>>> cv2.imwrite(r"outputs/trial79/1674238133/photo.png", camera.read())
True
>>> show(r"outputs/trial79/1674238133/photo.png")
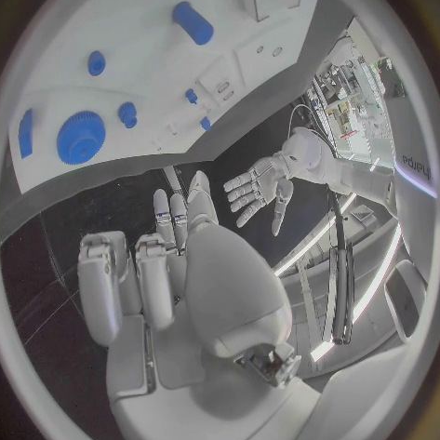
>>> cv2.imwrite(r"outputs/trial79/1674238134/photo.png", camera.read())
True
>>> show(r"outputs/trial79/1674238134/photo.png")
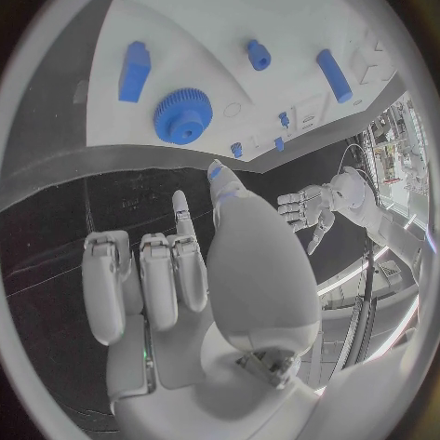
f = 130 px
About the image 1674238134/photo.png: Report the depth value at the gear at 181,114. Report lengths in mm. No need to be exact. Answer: 94
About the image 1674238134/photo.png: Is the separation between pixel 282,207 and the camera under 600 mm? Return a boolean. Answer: True
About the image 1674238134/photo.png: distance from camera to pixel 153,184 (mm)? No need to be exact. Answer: 615
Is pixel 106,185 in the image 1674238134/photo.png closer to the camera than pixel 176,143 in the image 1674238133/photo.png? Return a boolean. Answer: False
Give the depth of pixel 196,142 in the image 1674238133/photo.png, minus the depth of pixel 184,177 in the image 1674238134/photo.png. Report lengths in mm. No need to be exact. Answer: -430
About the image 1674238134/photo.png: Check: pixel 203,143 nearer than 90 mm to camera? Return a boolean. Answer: False
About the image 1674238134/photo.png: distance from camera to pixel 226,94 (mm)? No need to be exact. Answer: 103
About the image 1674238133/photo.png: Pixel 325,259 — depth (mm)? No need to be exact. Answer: 2724
